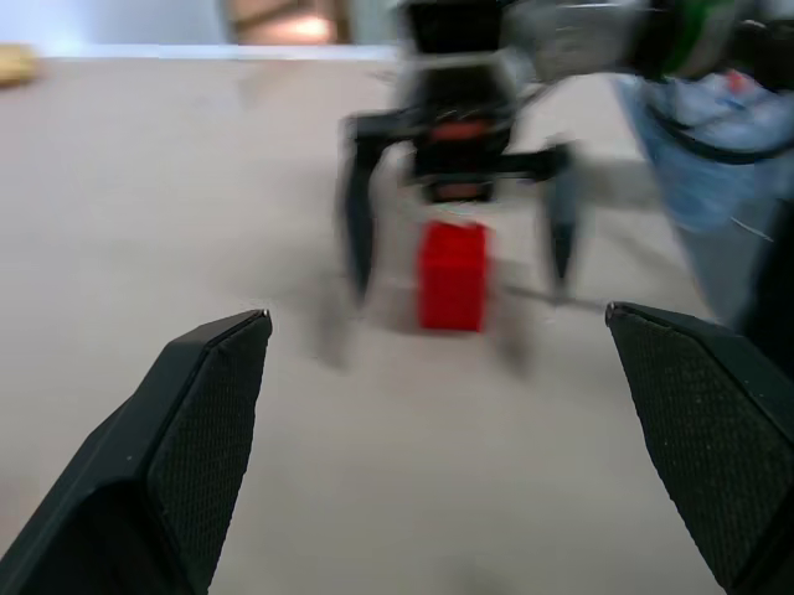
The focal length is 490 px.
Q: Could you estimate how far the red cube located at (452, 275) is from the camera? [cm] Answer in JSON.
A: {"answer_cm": 20.0}
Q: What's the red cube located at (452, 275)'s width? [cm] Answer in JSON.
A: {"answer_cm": 2.9}
